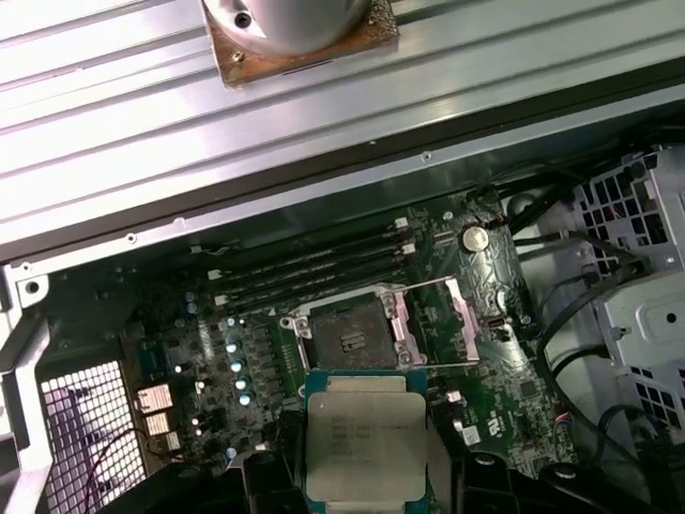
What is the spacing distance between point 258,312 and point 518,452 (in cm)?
22.9

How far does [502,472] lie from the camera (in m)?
0.104

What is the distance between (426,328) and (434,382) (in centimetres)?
4.2

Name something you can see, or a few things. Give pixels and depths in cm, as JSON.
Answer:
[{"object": "dark square socket", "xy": [347, 333], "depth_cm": 33.0}, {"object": "cpu cover", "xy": [439, 320], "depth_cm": 33.2}]

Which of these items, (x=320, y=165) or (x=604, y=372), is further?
(x=604, y=372)

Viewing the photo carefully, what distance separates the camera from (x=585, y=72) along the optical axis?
0.359 metres

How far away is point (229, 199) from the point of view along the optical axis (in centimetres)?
18.9

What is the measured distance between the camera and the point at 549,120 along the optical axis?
18.8cm

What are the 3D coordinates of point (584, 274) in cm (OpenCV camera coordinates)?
(20.0, 1.1, 34.5)

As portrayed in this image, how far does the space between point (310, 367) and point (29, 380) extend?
181 mm

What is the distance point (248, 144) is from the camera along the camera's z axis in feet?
1.188

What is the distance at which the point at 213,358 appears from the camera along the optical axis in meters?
0.333

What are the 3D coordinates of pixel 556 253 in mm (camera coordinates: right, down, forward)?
(178, -7, 348)

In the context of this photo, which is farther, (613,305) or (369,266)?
(369,266)

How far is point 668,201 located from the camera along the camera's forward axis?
25.6cm

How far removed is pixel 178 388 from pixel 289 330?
9.6 centimetres

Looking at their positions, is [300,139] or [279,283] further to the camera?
[300,139]

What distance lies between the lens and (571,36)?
1.185ft
